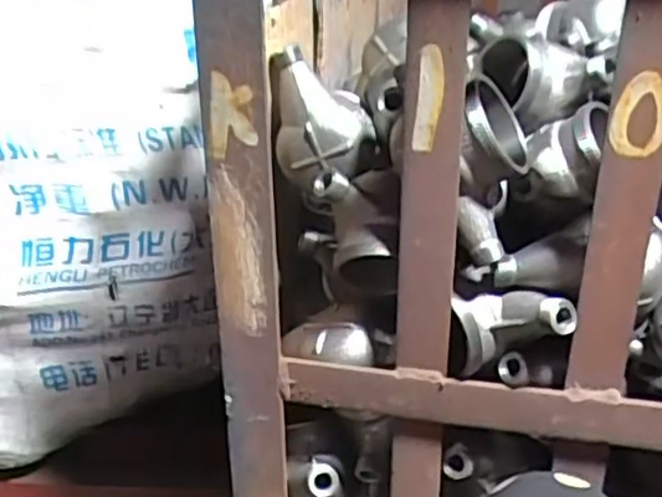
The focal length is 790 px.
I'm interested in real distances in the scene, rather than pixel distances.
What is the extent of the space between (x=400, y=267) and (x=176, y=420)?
577mm

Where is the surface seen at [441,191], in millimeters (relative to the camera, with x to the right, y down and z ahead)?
(79, -40, 565)

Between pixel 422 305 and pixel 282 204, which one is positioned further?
pixel 282 204

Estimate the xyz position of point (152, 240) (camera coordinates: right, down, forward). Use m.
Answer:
(-0.204, -0.009, 0.900)

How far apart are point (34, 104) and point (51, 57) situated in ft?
0.167

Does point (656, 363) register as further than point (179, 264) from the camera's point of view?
No

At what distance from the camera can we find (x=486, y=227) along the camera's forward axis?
0.573 m

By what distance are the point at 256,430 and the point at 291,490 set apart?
0.241ft

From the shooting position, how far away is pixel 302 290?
0.766 meters

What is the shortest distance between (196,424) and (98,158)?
1.362ft

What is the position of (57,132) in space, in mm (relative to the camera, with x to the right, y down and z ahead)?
(-277, -118, 798)

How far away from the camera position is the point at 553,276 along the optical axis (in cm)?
59.2

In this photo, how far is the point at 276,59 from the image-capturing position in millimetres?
655

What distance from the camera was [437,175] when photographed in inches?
21.87

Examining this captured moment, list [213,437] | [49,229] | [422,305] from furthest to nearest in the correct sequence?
[213,437] → [49,229] → [422,305]

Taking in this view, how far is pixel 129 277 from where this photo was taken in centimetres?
90.6

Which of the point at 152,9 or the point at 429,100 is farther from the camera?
the point at 152,9

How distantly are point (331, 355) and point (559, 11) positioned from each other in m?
0.397

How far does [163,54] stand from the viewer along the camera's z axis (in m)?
0.846

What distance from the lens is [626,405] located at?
58.6cm

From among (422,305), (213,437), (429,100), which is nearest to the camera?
(429,100)

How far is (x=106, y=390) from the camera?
989 mm

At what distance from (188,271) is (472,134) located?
0.504m
